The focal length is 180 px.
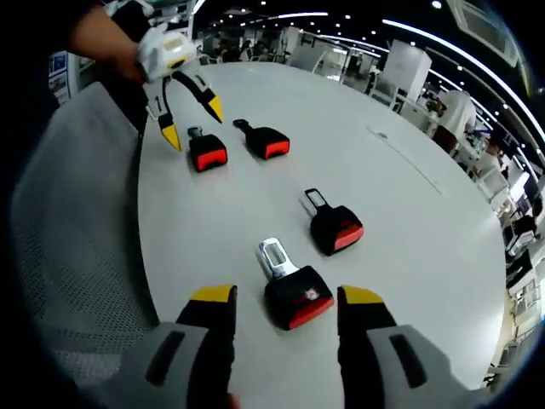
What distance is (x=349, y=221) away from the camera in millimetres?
188

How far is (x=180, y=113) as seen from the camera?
0.372 metres

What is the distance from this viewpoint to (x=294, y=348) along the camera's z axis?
4.76 inches

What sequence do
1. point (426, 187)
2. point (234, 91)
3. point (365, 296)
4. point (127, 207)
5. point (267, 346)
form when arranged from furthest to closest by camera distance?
point (234, 91), point (426, 187), point (127, 207), point (267, 346), point (365, 296)

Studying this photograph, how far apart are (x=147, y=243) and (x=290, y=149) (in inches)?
10.43

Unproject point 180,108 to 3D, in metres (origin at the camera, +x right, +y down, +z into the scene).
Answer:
(-0.280, -0.283, 0.397)

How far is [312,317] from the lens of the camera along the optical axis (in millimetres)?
129

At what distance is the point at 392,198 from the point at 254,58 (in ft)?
18.044

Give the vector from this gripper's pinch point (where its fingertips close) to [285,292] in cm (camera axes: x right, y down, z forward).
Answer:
(0.2, 0.8, 1.2)

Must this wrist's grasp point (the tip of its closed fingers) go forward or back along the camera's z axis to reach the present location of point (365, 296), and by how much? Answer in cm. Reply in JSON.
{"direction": "back", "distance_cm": 4.7}

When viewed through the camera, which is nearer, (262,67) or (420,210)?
(420,210)

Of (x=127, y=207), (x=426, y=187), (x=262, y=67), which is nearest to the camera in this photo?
(x=127, y=207)

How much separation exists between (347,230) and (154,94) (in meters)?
0.323

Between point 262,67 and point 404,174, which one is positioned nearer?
point 404,174

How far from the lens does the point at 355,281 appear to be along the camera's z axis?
0.169m

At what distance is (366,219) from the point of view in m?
0.228

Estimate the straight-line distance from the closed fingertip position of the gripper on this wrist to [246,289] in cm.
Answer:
4.5

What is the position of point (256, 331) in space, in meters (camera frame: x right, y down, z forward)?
(-0.019, 0.106, 0.128)

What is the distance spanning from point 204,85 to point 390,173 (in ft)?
1.262

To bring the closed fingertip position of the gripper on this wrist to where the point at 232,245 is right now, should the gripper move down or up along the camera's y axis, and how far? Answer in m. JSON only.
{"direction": "up", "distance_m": 0.023}

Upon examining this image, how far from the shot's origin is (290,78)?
822 millimetres

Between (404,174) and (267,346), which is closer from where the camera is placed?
(267,346)

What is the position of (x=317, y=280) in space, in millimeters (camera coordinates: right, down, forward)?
(33, 63, 145)

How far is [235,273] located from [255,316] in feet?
0.151

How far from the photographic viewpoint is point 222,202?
8.32 inches

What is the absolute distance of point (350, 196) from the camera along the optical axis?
251 millimetres

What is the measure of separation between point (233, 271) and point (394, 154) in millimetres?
461
